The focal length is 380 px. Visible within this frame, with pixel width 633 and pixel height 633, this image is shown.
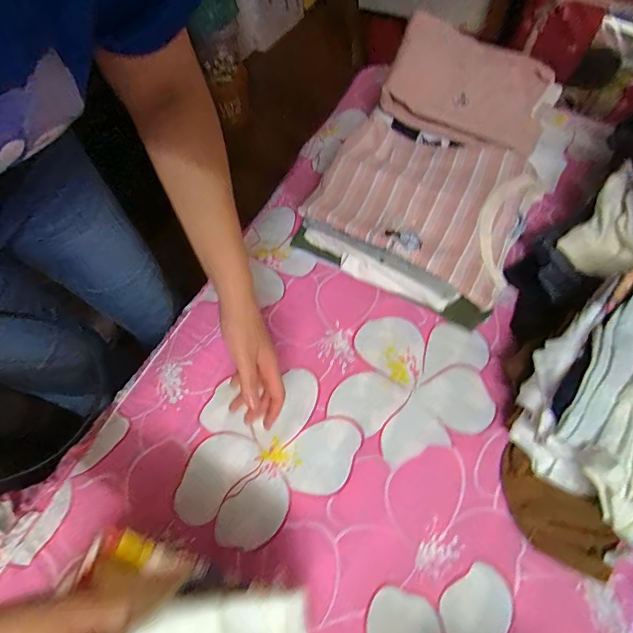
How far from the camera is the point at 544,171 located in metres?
0.660

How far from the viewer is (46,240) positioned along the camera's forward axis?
479mm

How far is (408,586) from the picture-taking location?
440 mm

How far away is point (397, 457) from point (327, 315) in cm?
22.4

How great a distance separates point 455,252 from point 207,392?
40.1 centimetres

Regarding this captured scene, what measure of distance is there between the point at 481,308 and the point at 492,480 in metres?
0.231

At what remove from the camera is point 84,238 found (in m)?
0.509

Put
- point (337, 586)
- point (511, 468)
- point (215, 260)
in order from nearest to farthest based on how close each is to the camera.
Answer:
point (215, 260) < point (337, 586) < point (511, 468)

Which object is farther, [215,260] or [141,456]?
[141,456]

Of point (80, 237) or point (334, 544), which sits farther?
point (80, 237)

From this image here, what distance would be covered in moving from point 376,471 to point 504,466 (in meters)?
0.165

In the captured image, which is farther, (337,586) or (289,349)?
(289,349)

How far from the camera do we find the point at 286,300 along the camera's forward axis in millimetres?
597

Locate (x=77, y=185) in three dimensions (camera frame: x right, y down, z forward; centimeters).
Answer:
(-31.2, -17.1, 48.6)

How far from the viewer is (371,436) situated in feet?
1.674

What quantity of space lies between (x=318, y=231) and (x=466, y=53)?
1.534 ft

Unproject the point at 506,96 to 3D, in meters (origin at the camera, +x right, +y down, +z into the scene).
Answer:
(0.323, -0.374, 0.647)

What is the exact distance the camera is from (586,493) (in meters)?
0.460

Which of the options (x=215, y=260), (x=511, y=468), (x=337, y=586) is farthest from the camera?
(x=511, y=468)

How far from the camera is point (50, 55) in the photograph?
0.694 feet

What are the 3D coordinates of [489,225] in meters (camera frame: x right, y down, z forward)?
(0.238, -0.125, 0.523)

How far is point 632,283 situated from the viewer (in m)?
0.437

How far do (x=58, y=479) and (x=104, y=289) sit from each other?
0.276 meters
